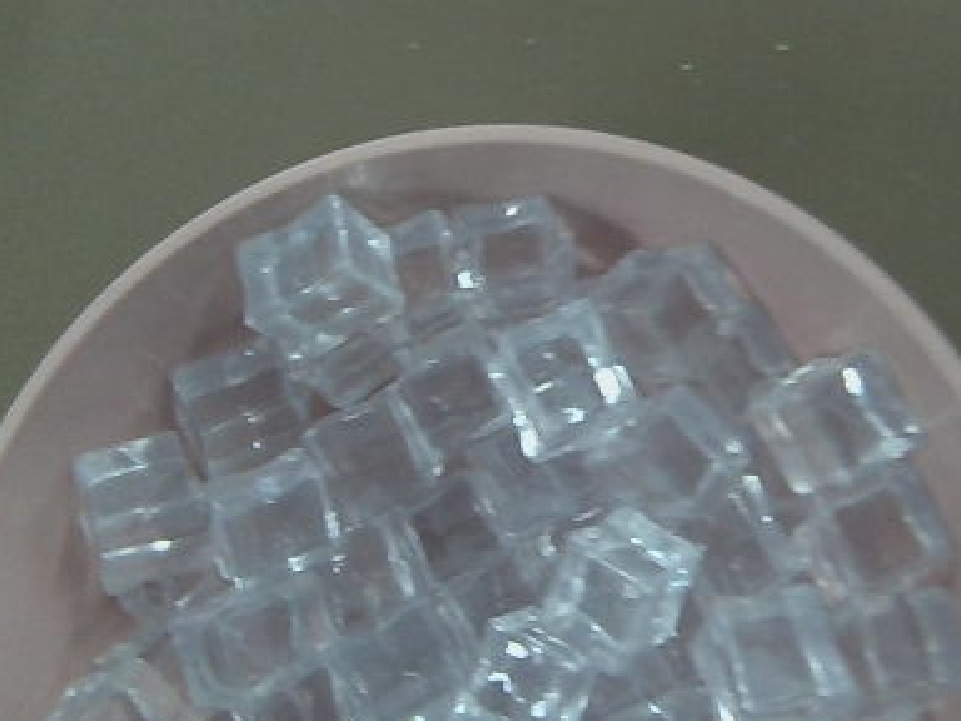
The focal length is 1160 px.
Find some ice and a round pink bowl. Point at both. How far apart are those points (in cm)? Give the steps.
Ice: at (832, 419), depth ≈ 22.4 cm
Round pink bowl: at (21, 614), depth ≈ 22.2 cm
Offset across the image ≈ 16.0 cm
Depth offset = 22.4 - 22.2 = 0.2 cm
Distance = √(offset across the image² + depth offset²) = √(16.0² + 0.2²) = 16.0 cm
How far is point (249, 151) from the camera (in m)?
0.320
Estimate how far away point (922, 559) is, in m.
0.221
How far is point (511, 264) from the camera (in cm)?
23.2
